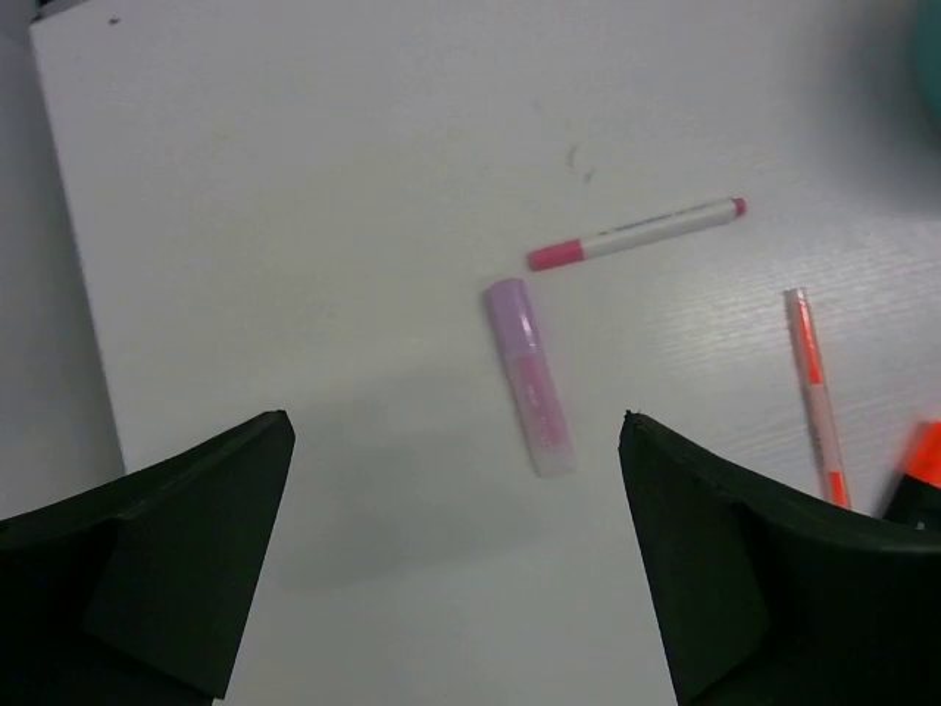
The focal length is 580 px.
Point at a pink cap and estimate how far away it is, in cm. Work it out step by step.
Pixel: (557, 256)
Edges: (528, 262), (580, 249)
Apparent size = sqrt((580 - 528)^2 + (262 - 249)^2) = 54 px
Actual size ≈ 3.2 cm
Depth = focal length * actual size / apparent size = 580 * 3.2 / 54 = 34.4 cm
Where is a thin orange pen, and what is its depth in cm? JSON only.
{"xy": [813, 394], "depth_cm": 31.5}
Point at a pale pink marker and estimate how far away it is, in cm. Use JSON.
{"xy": [528, 375], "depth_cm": 34.2}
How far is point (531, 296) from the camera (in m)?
0.347
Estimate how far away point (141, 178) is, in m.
0.398
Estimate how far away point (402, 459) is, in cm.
36.1
